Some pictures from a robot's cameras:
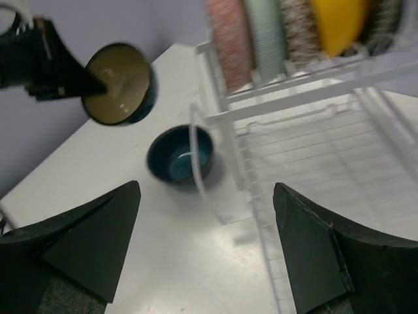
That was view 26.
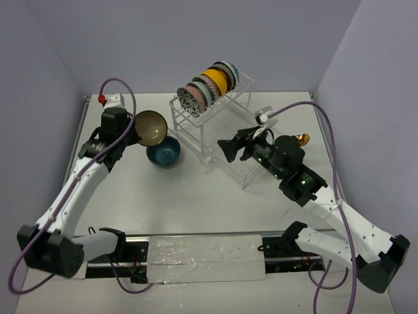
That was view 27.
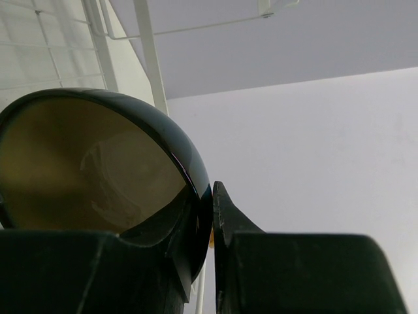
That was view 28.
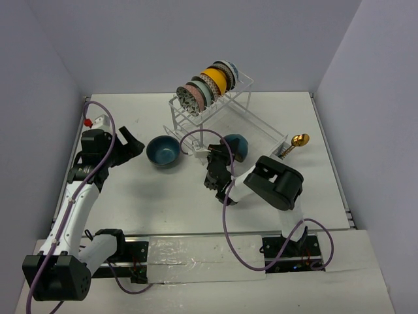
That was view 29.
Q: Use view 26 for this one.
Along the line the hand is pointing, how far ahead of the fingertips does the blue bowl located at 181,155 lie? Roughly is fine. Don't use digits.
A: two hundred eighty-five millimetres
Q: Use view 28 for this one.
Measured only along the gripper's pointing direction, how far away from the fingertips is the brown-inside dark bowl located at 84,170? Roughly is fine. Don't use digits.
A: twelve millimetres
